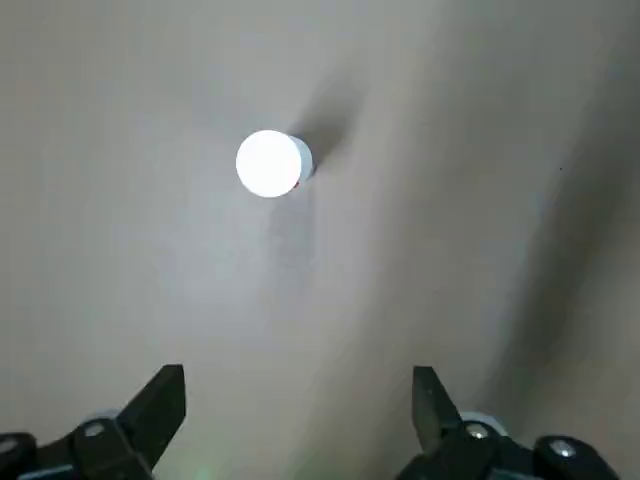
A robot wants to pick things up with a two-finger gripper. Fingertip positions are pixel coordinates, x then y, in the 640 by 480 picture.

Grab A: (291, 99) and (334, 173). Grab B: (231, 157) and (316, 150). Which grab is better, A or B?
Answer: B

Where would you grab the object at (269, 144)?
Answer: [[267, 121], [280, 204]]

